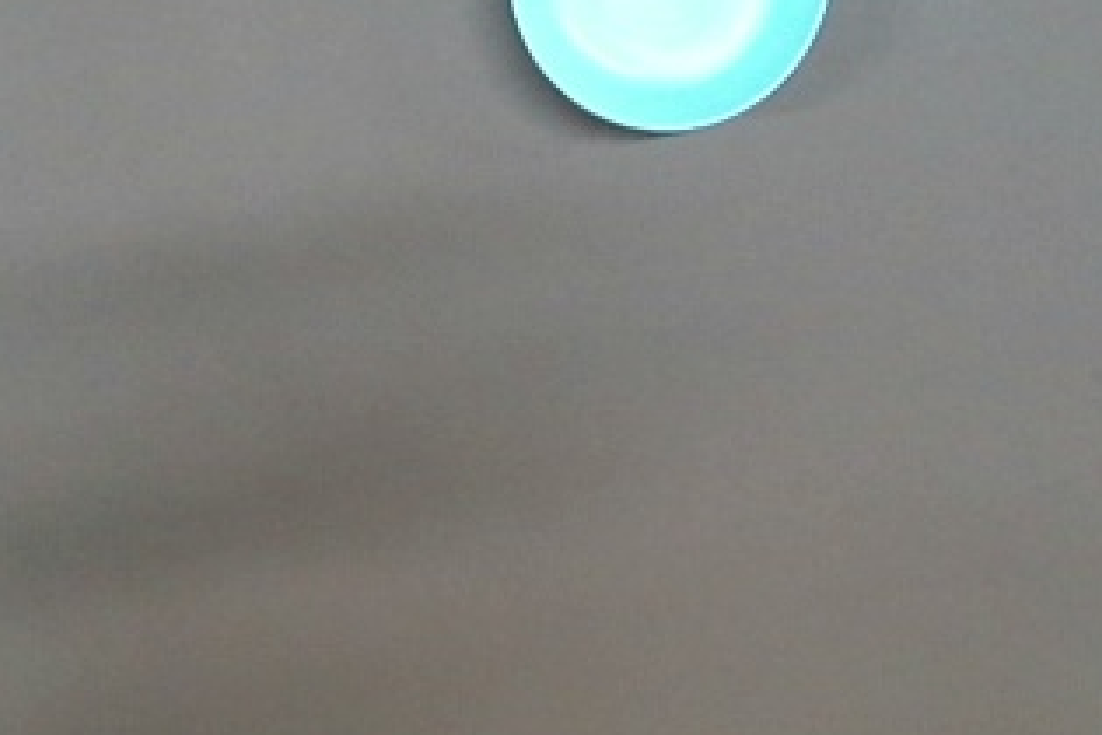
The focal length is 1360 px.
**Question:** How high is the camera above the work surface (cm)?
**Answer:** 56.1

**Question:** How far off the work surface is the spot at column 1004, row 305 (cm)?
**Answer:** 0.0

